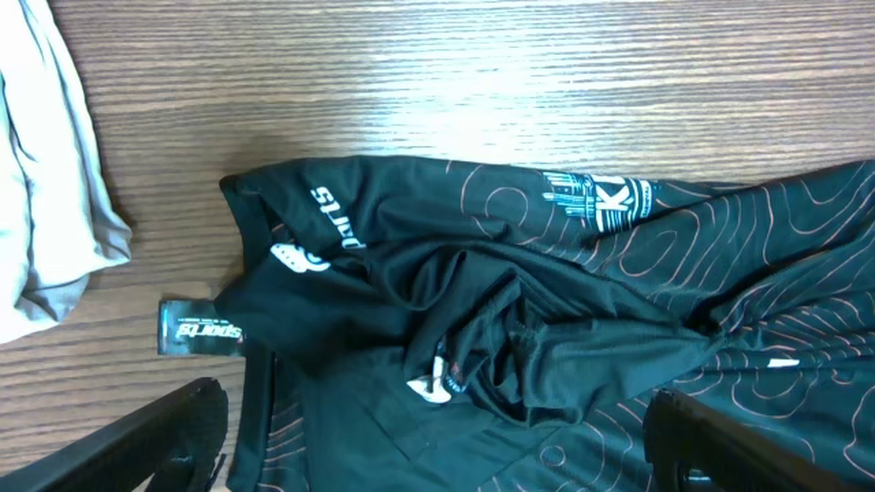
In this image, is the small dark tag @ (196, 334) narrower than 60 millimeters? yep
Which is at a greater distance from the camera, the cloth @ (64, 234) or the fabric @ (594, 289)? fabric
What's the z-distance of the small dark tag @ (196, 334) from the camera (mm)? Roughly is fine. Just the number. 236
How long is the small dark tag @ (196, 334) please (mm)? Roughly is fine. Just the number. 41
